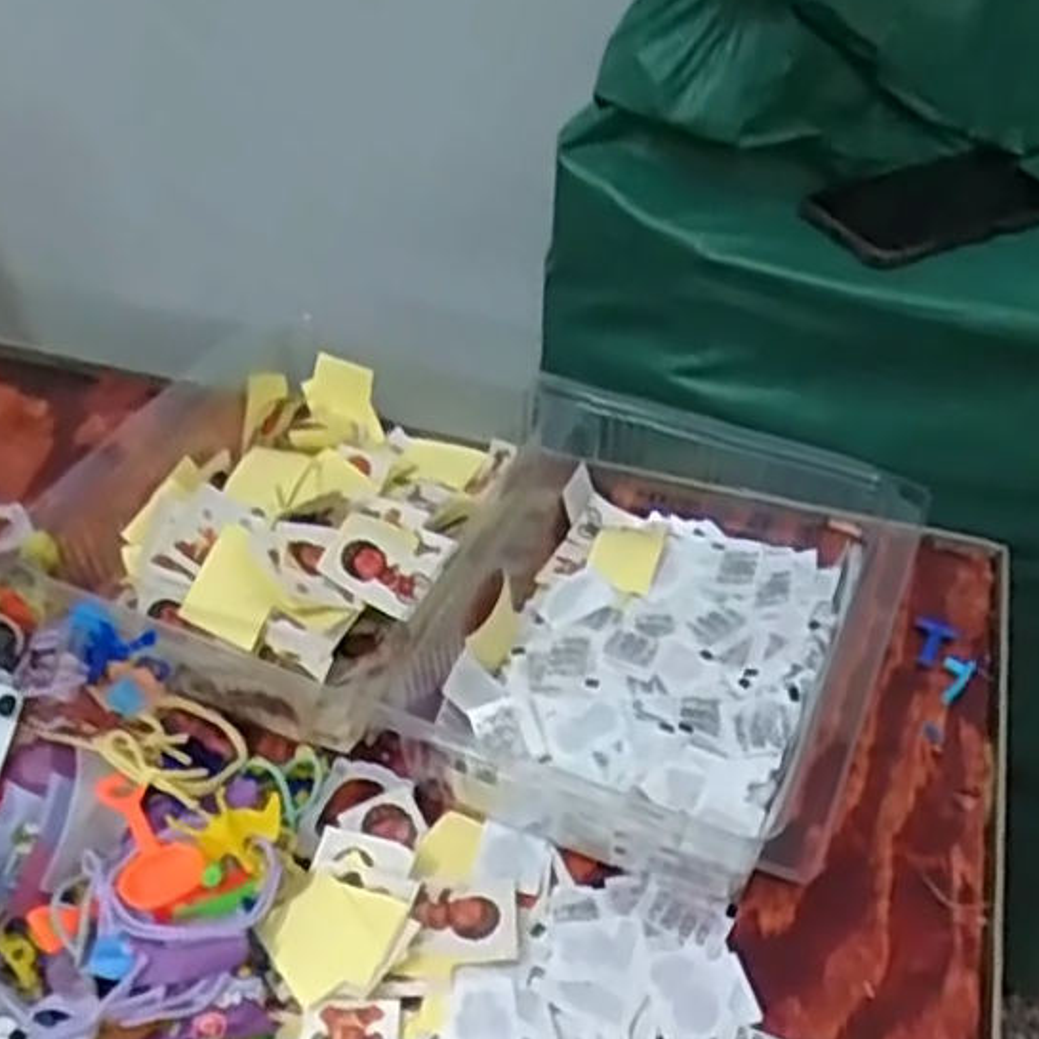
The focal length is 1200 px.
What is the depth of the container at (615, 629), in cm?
48.9
